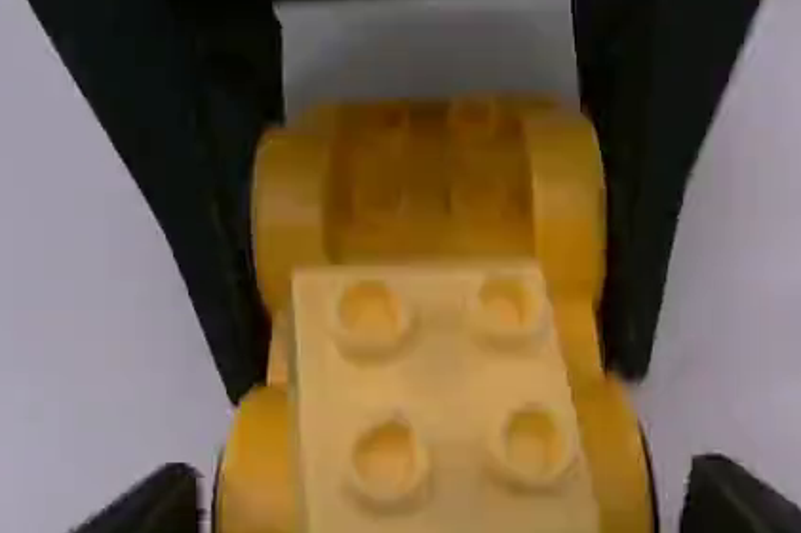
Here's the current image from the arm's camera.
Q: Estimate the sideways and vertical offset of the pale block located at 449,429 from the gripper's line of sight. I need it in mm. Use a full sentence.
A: To point right at the pale block located at 449,429, I need to shift 0 millimetres right and 15 millimetres up.
